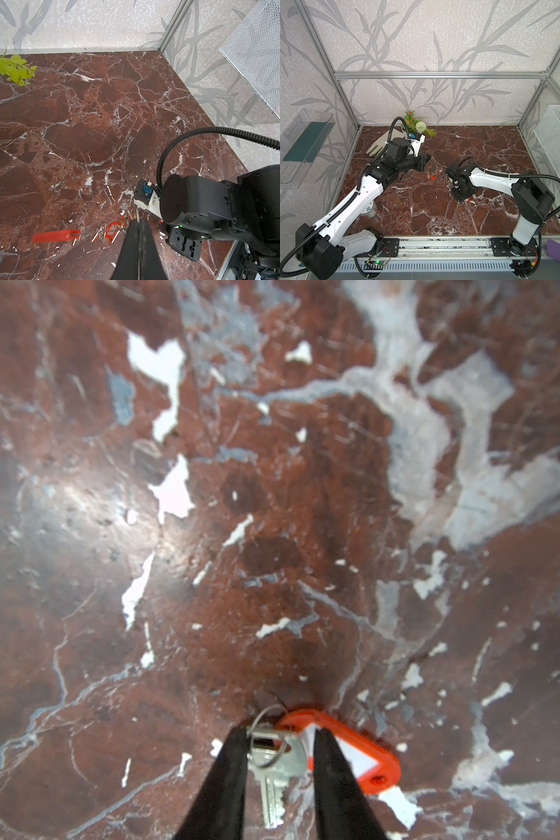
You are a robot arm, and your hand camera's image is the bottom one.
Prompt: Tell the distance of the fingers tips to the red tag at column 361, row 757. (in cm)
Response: About 3.2 cm from the red tag at column 361, row 757.

